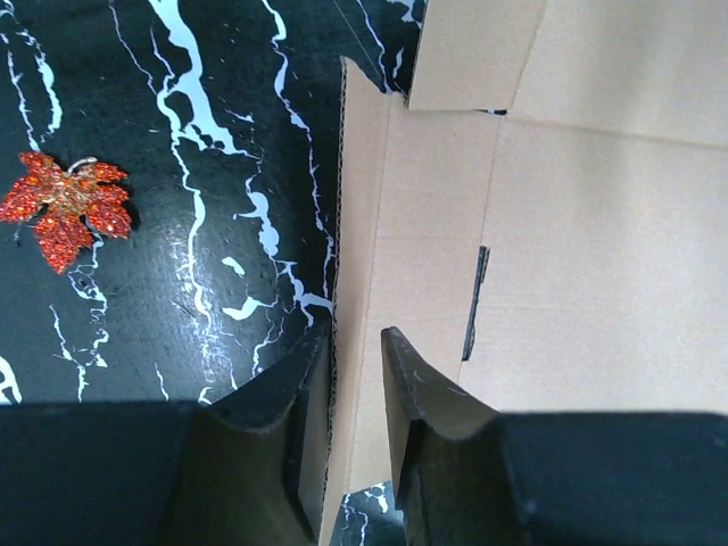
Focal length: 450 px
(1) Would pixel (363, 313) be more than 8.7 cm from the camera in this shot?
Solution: Yes.
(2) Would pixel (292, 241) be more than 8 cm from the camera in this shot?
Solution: Yes.
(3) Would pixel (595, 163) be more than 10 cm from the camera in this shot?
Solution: Yes.
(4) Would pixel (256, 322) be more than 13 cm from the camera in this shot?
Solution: Yes.
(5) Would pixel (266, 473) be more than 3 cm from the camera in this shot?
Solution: Yes.
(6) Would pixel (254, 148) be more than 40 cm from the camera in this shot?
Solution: No.
